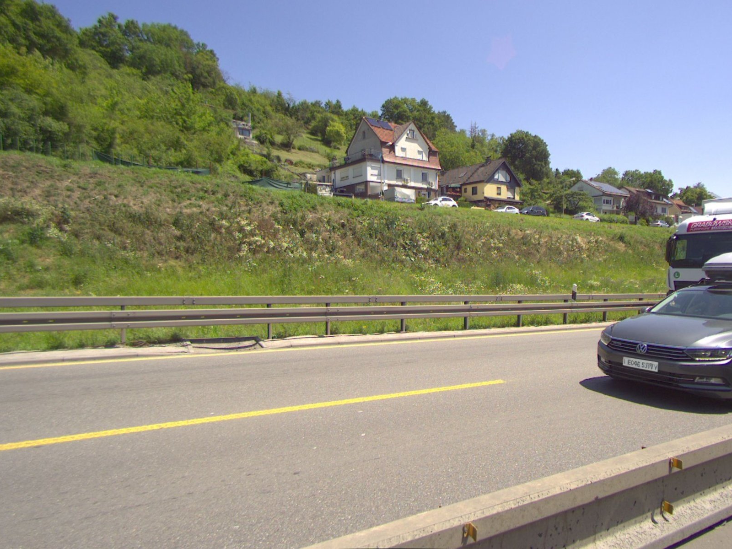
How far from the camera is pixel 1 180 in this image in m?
18.5

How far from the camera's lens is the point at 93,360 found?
7.29 meters

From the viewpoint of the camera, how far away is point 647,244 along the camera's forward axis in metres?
47.4

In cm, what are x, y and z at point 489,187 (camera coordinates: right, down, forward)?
(1982, -1334, 7105)

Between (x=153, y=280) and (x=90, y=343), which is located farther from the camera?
(x=153, y=280)

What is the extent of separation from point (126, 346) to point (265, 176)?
39.7 metres

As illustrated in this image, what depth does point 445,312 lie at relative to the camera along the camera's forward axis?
11407mm

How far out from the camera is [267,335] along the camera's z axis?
9.77 meters

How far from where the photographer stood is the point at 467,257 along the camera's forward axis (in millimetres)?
29123

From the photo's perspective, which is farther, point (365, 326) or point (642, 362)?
point (365, 326)

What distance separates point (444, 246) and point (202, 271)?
15516mm

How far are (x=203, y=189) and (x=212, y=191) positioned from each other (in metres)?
0.49

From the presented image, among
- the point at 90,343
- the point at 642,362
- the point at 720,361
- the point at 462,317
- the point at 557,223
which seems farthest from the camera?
the point at 557,223

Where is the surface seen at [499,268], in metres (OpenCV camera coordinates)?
(7.70, -0.33, 25.53)

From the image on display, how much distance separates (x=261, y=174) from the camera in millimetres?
45456

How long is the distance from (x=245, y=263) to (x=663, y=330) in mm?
16528

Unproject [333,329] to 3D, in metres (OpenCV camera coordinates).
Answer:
(-0.76, 1.25, 10.72)

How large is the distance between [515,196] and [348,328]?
7027cm

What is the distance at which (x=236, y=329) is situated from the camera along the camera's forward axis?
1003 centimetres

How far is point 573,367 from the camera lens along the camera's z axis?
23.4ft

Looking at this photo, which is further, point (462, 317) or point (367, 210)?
point (367, 210)

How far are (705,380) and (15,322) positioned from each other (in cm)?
1062

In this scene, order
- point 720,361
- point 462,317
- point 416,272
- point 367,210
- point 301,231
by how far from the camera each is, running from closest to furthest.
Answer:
point 720,361 → point 462,317 → point 416,272 → point 301,231 → point 367,210
